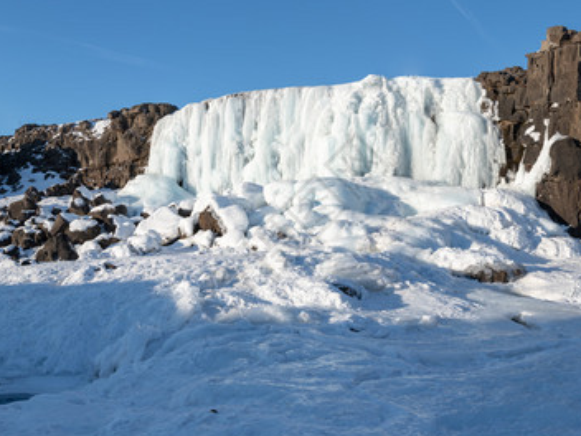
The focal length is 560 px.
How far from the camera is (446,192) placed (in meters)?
24.6

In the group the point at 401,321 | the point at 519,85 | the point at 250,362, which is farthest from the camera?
the point at 519,85

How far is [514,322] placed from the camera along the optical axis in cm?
1218

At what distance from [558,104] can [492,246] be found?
9.49m

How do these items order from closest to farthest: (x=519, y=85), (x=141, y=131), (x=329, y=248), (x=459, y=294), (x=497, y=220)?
(x=459, y=294) < (x=329, y=248) < (x=497, y=220) < (x=519, y=85) < (x=141, y=131)

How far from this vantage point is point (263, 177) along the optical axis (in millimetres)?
29998

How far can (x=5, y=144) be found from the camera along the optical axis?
165 ft

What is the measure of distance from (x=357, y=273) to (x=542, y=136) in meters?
15.7

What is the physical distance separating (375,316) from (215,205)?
1180 cm

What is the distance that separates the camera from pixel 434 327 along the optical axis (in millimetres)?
11709

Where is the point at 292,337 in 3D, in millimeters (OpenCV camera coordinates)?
(48, 2176, 10160)

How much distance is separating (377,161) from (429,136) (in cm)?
286

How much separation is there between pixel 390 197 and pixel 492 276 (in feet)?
29.6

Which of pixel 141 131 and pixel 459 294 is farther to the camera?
pixel 141 131

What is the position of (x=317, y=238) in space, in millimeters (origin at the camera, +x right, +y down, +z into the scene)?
(999, 757, 20452)

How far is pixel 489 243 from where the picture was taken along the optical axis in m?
20.5

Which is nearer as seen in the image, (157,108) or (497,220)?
(497,220)

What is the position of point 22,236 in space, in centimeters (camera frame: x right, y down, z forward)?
(-1295, 93, 2721)

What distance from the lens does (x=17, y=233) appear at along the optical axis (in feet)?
90.6

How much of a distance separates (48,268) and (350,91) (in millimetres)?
17040

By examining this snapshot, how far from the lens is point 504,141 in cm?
2747

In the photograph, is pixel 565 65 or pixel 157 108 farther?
pixel 157 108

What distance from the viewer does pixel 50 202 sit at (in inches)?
1311
